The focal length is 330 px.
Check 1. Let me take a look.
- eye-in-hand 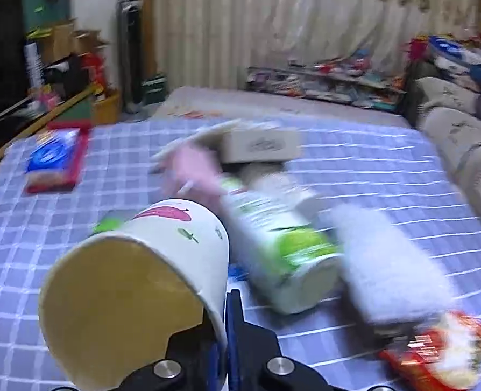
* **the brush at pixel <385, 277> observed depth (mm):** 222
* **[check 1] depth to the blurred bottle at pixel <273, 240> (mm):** 236
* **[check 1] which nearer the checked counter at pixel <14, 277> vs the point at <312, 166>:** checked counter at pixel <14, 277>
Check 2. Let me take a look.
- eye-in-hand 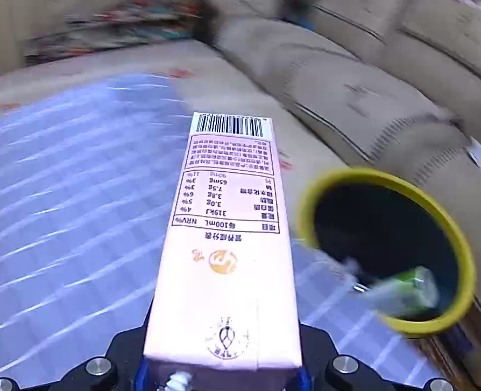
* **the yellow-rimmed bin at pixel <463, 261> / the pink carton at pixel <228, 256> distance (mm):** 390
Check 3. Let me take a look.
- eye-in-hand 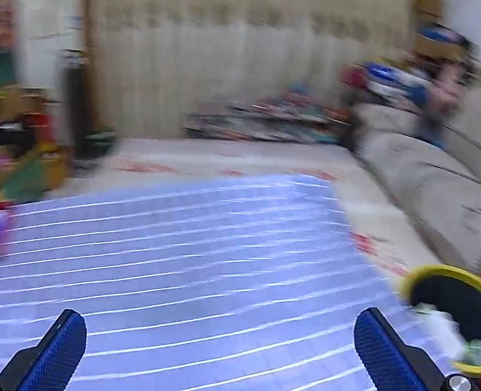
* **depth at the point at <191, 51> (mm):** 2703
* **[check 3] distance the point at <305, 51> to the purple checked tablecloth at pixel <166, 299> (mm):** 2867
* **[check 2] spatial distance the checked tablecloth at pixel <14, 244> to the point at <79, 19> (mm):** 2623
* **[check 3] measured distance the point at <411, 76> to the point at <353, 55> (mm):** 696
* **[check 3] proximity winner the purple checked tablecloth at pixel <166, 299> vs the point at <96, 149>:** purple checked tablecloth at pixel <166, 299>
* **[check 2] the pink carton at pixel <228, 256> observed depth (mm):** 96
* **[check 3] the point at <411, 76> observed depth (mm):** 2234
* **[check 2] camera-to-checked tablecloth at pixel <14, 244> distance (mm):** 216
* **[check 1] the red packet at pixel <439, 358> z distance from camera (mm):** 185
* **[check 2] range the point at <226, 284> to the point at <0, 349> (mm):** 180
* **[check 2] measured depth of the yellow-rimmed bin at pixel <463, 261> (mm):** 349
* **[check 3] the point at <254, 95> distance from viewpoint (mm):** 2942
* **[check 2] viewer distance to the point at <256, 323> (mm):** 82
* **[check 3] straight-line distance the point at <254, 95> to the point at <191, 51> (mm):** 700
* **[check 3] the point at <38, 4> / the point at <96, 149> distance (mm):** 1324
